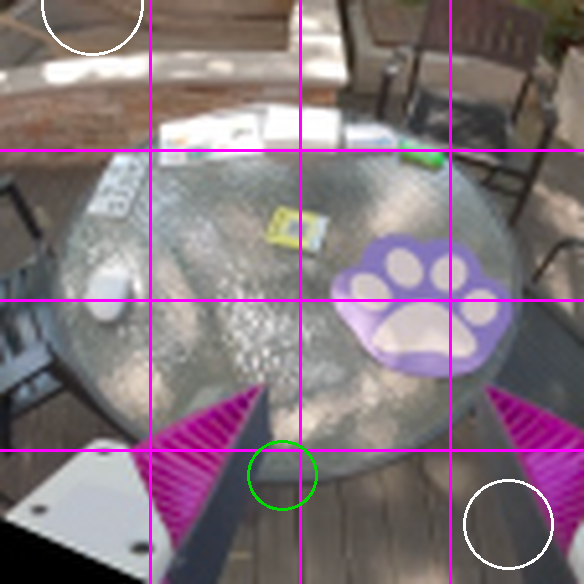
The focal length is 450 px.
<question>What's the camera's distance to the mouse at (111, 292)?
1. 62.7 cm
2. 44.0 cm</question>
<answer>1</answer>
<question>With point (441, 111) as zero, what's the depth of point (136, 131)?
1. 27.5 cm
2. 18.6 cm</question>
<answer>1</answer>
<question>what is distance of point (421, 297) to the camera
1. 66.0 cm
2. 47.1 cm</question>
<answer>1</answer>
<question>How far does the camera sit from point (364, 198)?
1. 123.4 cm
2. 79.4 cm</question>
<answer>2</answer>
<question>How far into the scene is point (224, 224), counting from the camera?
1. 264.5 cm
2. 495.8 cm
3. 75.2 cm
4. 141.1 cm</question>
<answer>3</answer>
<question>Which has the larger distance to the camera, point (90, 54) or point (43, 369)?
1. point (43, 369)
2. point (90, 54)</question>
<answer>2</answer>
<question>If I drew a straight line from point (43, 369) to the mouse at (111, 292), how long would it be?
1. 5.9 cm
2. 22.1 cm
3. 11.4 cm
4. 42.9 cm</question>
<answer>2</answer>
